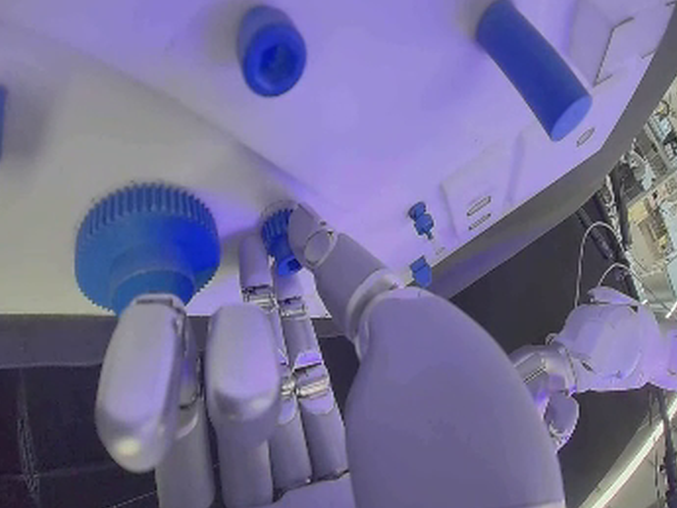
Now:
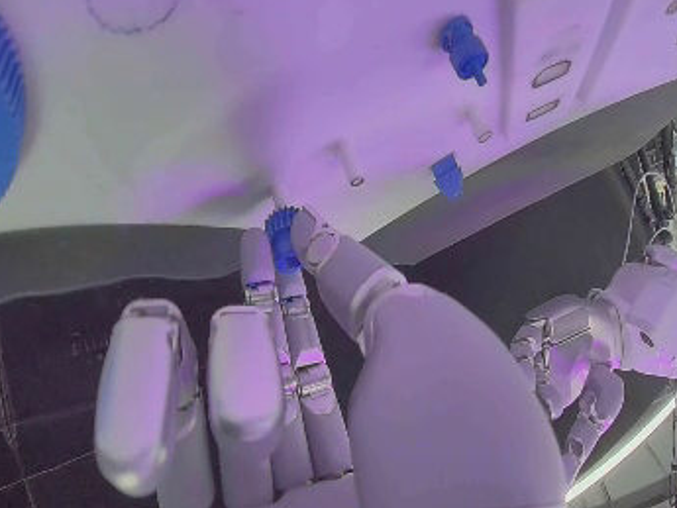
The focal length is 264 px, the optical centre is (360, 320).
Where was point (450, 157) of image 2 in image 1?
[422, 259]
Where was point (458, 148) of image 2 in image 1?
[425, 251]
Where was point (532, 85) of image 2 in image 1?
[467, 215]
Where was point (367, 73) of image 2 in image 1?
[369, 235]
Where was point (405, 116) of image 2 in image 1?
[389, 248]
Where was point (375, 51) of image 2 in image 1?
[374, 227]
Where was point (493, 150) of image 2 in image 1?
[450, 246]
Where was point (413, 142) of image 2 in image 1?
[393, 258]
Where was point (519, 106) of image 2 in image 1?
[460, 226]
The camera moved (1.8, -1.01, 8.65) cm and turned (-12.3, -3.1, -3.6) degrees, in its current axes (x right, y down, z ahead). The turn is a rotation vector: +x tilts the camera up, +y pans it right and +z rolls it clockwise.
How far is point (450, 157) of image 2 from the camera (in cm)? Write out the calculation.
In image 1: (422, 259)
Lens distortion: too large to triangulate
Depth by eye: about 17.6 cm
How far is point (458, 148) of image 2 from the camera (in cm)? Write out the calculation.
In image 1: (425, 251)
Lens distortion: too large to triangulate
Depth by eye: about 17.1 cm
